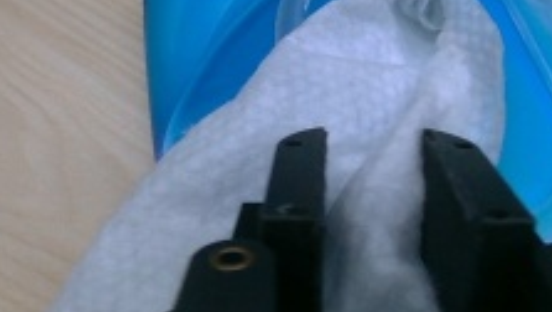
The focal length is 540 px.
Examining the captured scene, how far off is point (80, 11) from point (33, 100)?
0.05 m

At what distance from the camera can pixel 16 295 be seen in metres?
0.15

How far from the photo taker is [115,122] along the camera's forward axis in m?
0.19

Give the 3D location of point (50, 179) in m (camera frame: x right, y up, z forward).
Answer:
(-0.070, -0.007, 0.174)

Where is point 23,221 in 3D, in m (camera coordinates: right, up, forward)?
(-0.074, -0.019, 0.165)

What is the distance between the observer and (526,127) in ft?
0.45

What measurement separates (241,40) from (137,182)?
0.211 ft

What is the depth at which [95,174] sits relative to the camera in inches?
6.97

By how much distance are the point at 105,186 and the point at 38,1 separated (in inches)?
3.63

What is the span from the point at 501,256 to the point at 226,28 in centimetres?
9.5

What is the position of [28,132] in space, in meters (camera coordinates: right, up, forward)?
(-0.081, 0.008, 0.183)

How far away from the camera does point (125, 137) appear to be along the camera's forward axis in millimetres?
186

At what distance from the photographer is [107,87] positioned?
19.7cm

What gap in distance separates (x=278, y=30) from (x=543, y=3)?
0.07 meters

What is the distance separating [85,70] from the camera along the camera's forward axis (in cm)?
20.1

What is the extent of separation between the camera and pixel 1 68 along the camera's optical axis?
0.20 metres

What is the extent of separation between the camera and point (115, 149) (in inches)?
7.21
